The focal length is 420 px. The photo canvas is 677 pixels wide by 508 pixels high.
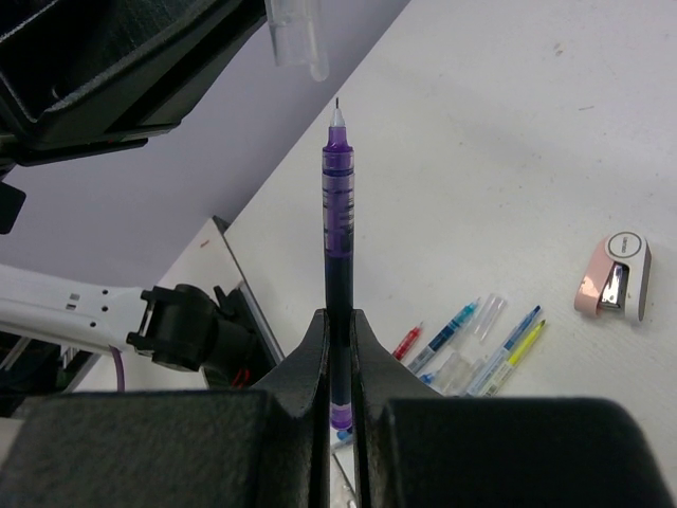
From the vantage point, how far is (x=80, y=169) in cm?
60.1

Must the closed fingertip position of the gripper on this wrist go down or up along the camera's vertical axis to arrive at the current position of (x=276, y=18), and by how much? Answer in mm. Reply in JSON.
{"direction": "up", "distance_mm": 77}

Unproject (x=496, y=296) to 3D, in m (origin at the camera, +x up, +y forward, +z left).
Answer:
(-0.033, 0.372, -0.134)

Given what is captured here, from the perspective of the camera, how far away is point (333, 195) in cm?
12.3

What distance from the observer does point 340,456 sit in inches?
15.95

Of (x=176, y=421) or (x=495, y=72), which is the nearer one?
(x=176, y=421)

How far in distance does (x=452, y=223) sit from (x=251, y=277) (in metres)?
0.32

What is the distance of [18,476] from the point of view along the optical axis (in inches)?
1.20

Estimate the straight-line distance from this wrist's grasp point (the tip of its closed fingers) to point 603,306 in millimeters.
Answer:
246

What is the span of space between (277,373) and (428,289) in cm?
34.2

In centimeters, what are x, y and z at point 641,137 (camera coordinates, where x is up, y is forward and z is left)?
(10.4, 34.7, -24.9)

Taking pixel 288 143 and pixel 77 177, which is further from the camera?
pixel 288 143

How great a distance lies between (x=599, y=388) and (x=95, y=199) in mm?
684

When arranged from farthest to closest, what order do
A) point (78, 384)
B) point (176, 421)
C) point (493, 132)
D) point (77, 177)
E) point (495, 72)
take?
1. point (78, 384)
2. point (77, 177)
3. point (495, 72)
4. point (493, 132)
5. point (176, 421)

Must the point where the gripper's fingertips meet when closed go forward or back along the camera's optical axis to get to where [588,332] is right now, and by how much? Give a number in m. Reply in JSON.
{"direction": "forward", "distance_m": 0.166}

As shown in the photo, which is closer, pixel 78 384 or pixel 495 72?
pixel 495 72

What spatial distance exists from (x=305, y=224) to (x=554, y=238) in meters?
0.33

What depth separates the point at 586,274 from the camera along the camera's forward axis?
0.31m

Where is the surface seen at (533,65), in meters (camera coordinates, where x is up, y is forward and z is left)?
(0.212, 0.446, -0.202)

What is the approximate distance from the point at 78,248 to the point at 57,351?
1.14 meters

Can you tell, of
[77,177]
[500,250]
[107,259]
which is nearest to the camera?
[500,250]

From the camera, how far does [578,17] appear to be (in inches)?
17.12

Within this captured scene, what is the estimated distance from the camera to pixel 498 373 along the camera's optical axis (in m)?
0.34

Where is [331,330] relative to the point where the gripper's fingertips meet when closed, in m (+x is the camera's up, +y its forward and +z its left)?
(-0.004, -0.017, 0.003)

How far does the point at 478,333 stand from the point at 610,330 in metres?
0.10

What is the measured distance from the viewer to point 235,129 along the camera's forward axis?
671mm

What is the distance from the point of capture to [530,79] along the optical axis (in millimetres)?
442
